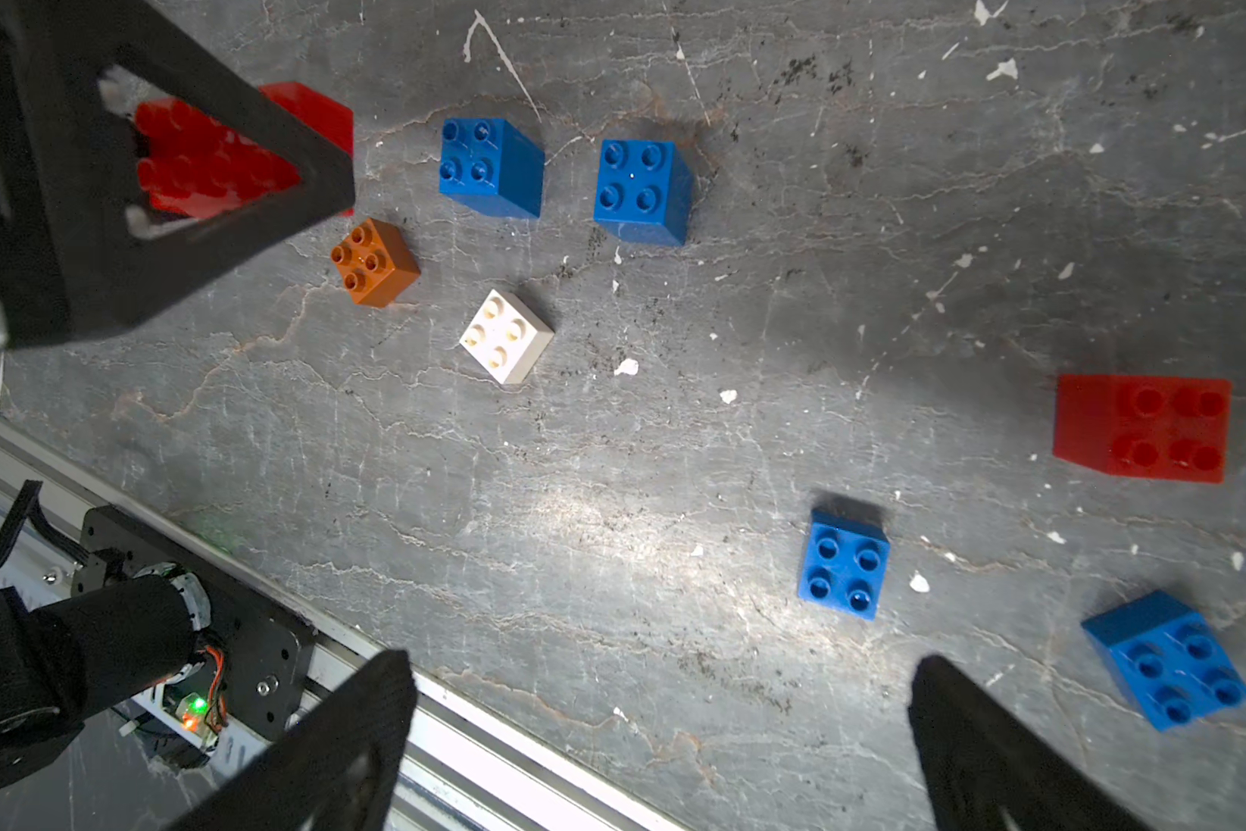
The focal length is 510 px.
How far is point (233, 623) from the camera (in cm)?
30.8
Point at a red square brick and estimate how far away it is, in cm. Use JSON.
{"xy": [1140, 427], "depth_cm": 16.8}
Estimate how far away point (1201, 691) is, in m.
0.180
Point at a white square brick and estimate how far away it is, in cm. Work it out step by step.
Position in the image: (507, 336)
Endpoints: (474, 316), (536, 360)
Span in pixels = sqrt((536 - 474)^2 + (360 - 316)^2) = 76 px
True span: about 3.6 cm
Distance from the camera = focal length * true span / span in pixels = 510 * 3.6 / 76 = 24.2 cm
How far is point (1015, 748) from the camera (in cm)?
6.9
